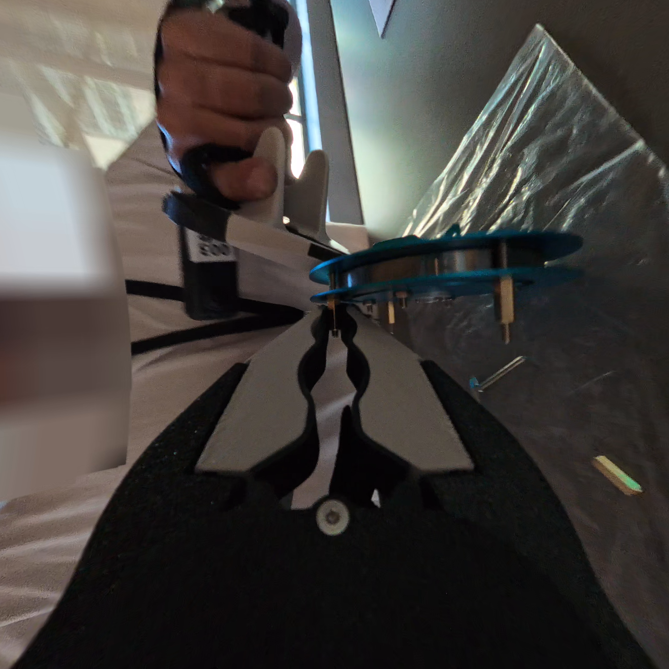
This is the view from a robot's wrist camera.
Operator: Give me the depth of the surface at (374,192). [centimetres]
Robot: 33.8 cm
Operator: What's the distance from my viewpoint to the surface at (379,483) in centimetres?
Robot: 7.3 cm
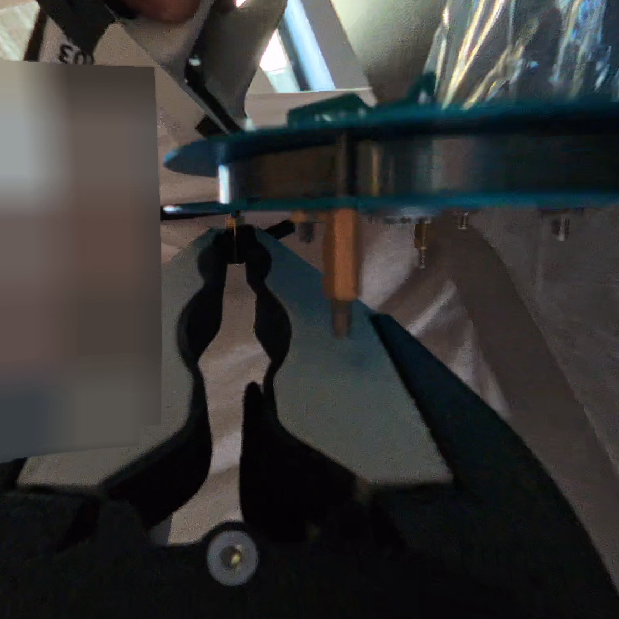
Operator: Give me the depth of the surface at (227,112). [centimetres]
Robot: 15.4 cm
Operator: What's the distance from my viewpoint to the surface at (480,426) in centimetres?
Robot: 7.9 cm
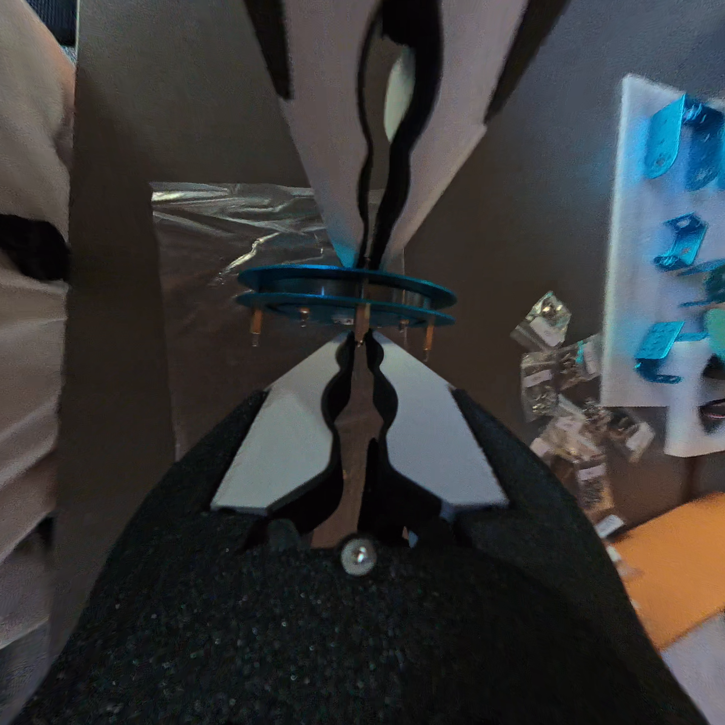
Operator: Give me the depth of the surface at (83,190). [centimetres]
Robot: 19.3 cm
Operator: What's the distance from my viewpoint to the surface at (43,448) in centimetres?
Robot: 18.2 cm
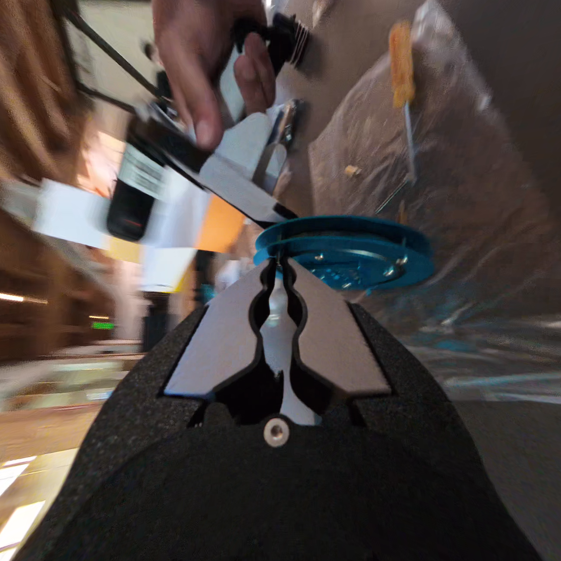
Operator: Give me the depth of the surface at (536,316). [centimetres]
Robot: 12.4 cm
Operator: What's the distance from my viewpoint to the surface at (171,298) in centimetres?
Robot: 188.2 cm
